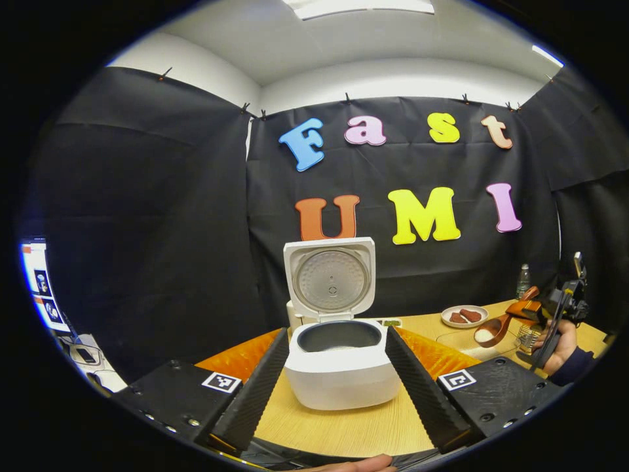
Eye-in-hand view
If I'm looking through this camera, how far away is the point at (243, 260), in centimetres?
About 99.9 centimetres.
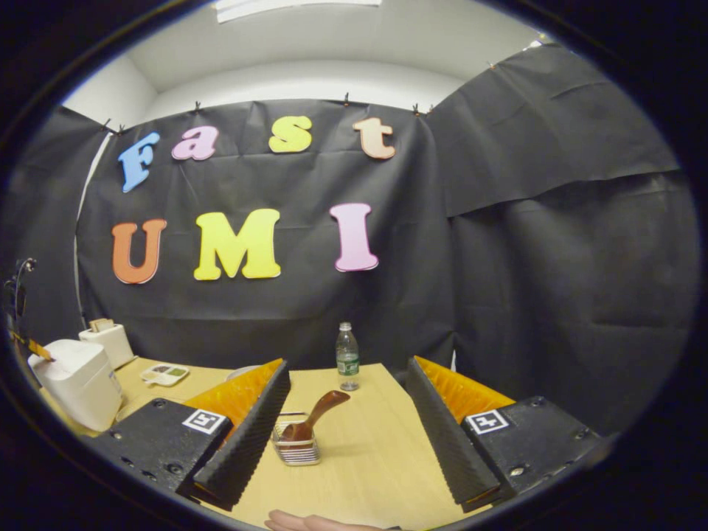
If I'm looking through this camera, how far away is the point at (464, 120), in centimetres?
About 77.2 centimetres.
